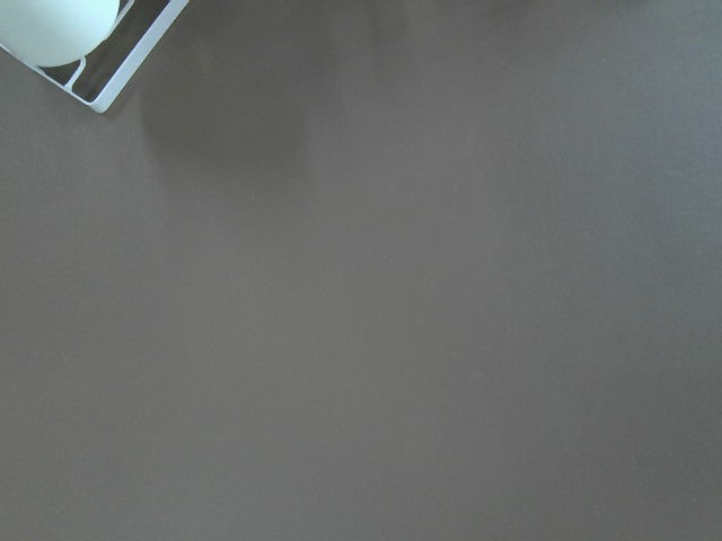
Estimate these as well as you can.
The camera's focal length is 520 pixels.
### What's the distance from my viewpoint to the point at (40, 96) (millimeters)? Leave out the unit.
387

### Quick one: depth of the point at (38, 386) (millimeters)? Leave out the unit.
359

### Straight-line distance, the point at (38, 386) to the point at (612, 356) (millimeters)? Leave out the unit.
384

